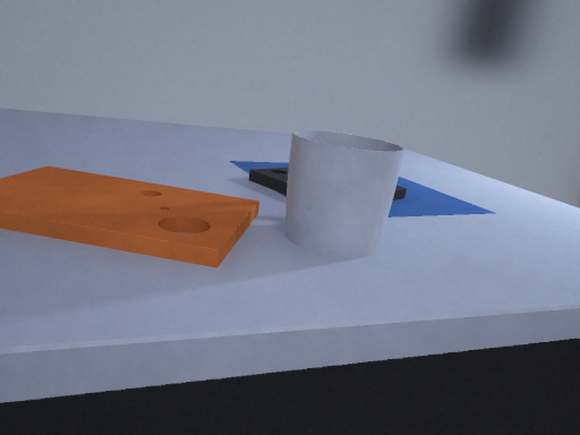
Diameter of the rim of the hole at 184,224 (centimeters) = 3.9
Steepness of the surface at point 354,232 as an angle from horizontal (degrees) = 84
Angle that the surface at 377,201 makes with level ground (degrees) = 87
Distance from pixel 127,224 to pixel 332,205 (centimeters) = 15.0
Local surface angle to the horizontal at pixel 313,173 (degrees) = 88
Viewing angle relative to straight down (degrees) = 73
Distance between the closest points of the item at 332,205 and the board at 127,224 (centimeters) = 3.1
